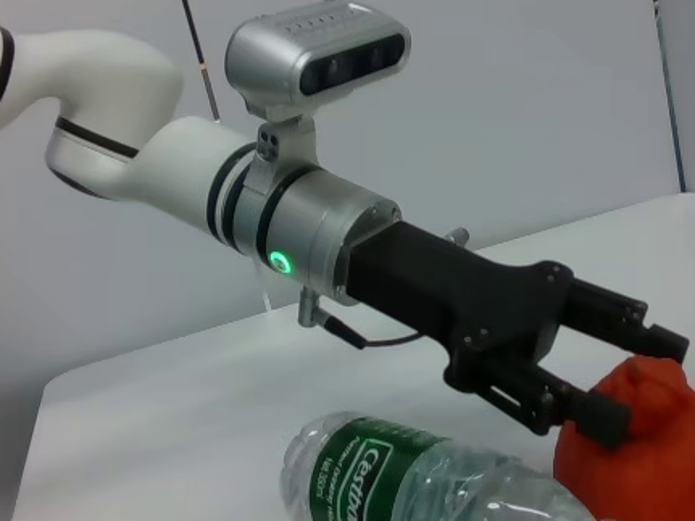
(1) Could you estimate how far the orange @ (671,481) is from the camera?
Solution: around 380 mm
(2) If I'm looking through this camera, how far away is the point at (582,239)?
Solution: around 846 mm
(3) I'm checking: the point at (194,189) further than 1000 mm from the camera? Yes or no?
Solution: no
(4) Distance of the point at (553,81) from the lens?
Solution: around 870 mm
